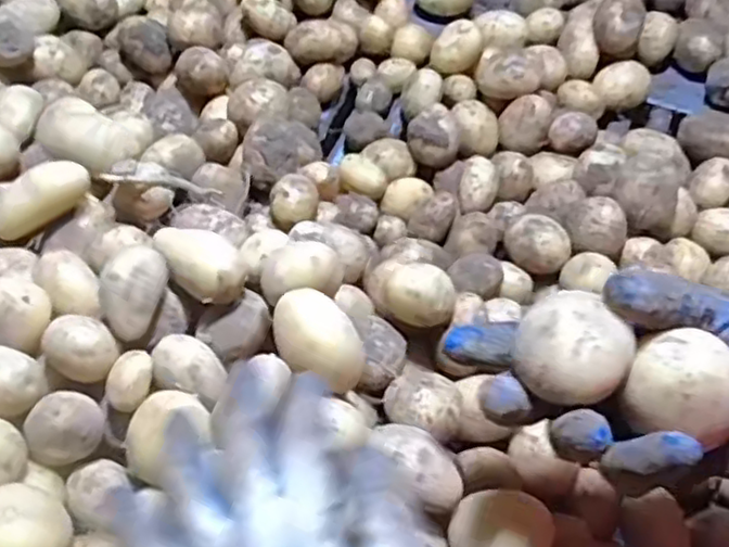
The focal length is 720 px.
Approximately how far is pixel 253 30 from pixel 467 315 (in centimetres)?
36.3

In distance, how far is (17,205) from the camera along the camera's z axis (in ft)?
1.460

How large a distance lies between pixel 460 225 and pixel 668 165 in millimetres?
154

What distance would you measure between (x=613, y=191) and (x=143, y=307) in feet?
1.175

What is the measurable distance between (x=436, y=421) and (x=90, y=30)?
1.641ft

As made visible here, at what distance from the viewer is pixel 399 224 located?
563 mm

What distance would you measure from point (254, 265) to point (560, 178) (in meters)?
0.286

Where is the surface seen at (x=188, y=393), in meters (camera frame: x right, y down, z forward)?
(-0.102, 0.070, 0.411)

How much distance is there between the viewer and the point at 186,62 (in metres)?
0.583

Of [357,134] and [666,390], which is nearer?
[666,390]

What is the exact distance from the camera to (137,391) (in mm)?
402

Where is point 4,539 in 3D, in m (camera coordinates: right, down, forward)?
(-0.168, 0.125, 0.325)

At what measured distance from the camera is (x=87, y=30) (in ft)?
2.159

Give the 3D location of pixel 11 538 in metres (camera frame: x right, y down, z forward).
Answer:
(-0.166, 0.125, 0.326)

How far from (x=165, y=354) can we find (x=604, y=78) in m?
0.469

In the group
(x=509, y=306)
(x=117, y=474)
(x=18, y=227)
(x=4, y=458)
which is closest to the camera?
(x=4, y=458)

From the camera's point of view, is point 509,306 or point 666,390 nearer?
point 666,390

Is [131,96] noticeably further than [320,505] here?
Yes

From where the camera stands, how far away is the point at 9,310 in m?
0.403

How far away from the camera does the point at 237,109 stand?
0.567 m

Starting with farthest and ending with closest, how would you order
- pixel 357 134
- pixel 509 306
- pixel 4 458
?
1. pixel 357 134
2. pixel 509 306
3. pixel 4 458

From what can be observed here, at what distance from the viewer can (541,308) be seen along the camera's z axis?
33.2 cm

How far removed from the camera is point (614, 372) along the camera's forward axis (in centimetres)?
31.4
